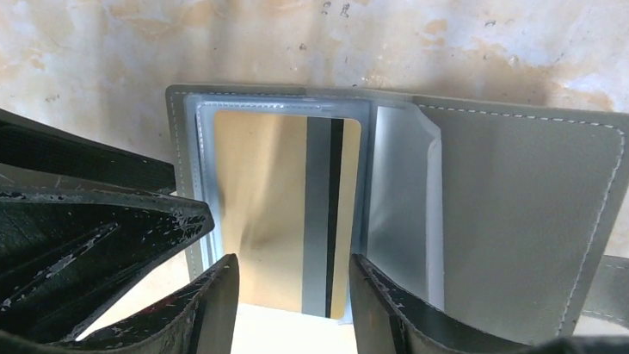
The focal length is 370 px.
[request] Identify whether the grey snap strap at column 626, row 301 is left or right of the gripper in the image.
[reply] Right
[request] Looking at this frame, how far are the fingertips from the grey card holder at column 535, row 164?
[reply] 9.0 centimetres
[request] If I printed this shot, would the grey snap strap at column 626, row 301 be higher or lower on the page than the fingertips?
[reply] Lower
